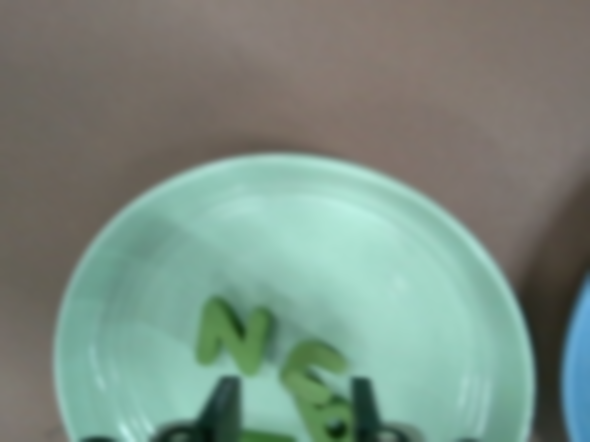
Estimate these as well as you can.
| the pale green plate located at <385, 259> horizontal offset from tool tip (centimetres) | 3.7 to the right |
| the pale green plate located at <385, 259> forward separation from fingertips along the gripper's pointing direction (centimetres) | 2.7 |
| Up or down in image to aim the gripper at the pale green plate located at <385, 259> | up |
